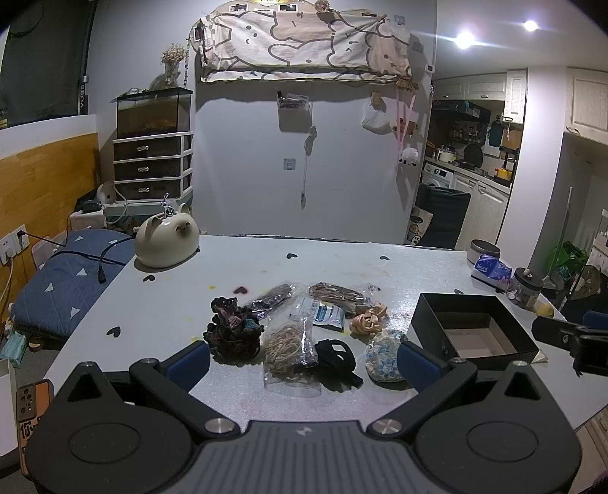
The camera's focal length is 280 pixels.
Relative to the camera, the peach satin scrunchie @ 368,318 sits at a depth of 48.1 centimeters.
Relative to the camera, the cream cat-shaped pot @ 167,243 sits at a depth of 59.3 centimeters.
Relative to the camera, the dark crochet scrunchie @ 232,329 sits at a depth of 40.6 centimeters.
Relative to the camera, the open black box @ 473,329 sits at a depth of 50.9 centimeters.
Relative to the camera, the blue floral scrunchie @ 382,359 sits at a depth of 39.8 centimeters.
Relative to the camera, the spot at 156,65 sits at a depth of 93.1 centimeters.
